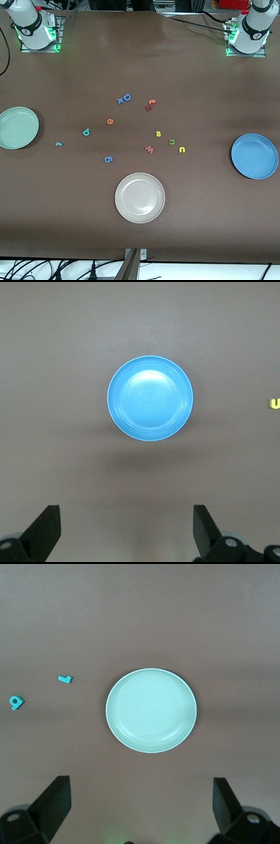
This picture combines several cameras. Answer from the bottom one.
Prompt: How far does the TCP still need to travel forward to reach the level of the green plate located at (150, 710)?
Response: 38.5 cm

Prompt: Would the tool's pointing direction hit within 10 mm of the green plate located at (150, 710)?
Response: No

